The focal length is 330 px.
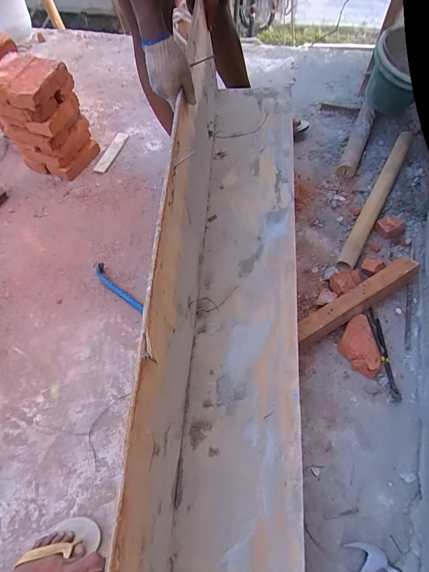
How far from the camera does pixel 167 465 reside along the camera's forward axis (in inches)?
23.17

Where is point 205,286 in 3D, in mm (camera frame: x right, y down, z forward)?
(-22, 2, 823)

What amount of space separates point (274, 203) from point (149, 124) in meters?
0.843

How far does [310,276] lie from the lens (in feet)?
3.304

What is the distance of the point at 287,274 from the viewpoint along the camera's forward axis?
0.810m

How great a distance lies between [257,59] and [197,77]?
96.2 centimetres

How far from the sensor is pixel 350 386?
83.8cm

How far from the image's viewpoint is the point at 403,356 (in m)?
0.855

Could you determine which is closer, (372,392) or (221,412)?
(221,412)

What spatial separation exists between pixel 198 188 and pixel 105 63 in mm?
1381

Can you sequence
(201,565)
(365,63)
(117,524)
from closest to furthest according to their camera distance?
(117,524) → (201,565) → (365,63)

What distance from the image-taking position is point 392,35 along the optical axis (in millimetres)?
1026

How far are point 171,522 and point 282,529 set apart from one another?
8.25 inches

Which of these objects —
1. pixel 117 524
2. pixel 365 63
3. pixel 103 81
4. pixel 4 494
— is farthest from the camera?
pixel 103 81

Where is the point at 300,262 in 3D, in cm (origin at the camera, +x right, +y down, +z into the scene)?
(27.1, -7.5, 104.0)

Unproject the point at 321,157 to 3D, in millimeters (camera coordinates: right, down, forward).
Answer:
(398, -479, 1235)

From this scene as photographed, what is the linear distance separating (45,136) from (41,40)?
3.724 ft

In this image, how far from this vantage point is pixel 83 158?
1.293 meters

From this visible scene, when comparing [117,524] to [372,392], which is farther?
[372,392]

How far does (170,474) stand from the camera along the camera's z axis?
611 mm

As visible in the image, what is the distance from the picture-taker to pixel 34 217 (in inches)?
46.48

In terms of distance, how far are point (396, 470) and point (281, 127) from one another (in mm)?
959

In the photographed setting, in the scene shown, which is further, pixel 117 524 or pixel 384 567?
pixel 384 567
